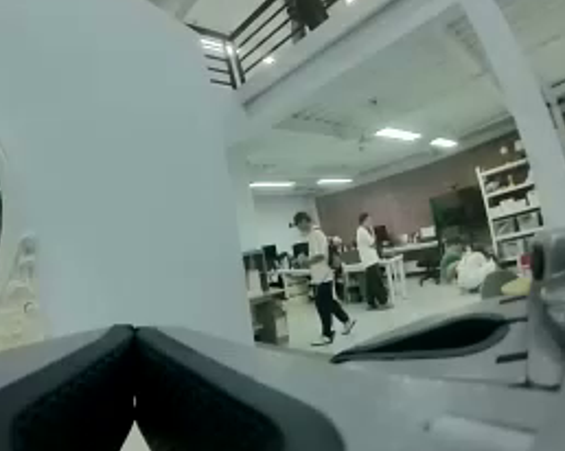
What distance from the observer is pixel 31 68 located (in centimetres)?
68.9

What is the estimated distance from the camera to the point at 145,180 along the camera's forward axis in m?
0.94

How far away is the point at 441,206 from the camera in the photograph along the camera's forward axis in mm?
6278

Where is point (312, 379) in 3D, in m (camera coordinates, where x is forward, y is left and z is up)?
(0.085, -0.009, -0.038)

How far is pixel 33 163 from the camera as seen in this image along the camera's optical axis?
687mm

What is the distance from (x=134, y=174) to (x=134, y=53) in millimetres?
455

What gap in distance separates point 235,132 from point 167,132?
277.4 cm

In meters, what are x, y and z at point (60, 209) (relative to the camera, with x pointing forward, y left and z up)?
(0.736, 0.571, 0.028)

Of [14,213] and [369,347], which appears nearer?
[369,347]

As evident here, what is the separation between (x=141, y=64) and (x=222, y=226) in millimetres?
641

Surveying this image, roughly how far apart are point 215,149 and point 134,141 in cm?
32.8

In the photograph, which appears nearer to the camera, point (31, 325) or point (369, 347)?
point (369, 347)

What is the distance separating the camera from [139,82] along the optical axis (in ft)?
3.17

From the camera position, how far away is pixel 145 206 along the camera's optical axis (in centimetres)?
93.5

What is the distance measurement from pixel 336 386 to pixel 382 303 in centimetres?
586.5

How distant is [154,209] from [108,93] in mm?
406

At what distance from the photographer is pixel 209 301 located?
107.5 cm

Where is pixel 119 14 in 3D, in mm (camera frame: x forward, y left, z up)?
(938, 530, 768)

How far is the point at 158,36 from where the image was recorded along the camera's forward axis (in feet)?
3.47

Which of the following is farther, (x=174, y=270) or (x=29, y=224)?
(x=174, y=270)

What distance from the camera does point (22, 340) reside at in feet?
2.11
